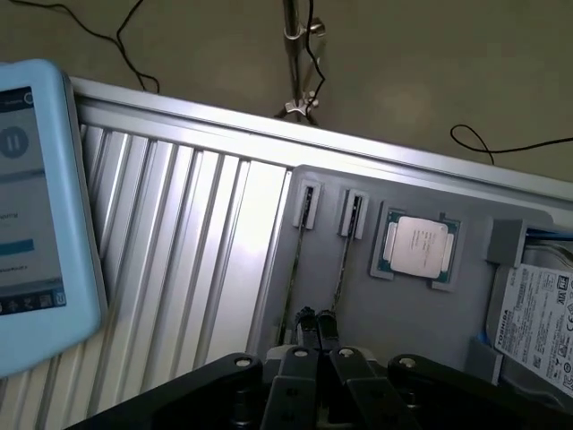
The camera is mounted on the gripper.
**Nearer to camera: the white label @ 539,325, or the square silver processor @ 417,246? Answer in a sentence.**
Out of the white label @ 539,325 and the square silver processor @ 417,246, closest to the camera is the white label.

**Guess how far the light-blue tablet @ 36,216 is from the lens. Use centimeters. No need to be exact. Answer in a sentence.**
From the viewpoint of this photo, the light-blue tablet @ 36,216 is 25 cm away.

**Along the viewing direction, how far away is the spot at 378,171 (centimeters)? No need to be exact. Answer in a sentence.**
The distance between the lens and the spot at 378,171 is 28 cm.

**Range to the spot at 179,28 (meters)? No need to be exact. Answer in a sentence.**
Relative to the camera, the spot at 179,28 sits at a depth of 1.14 m.

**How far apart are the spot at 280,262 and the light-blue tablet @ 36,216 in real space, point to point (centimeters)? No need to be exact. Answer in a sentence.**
distance from the spot at 280,262 to the light-blue tablet @ 36,216 is roughly 18 cm

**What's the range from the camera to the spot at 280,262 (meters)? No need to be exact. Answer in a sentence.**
Relative to the camera, the spot at 280,262 sits at a depth of 0.28 m.

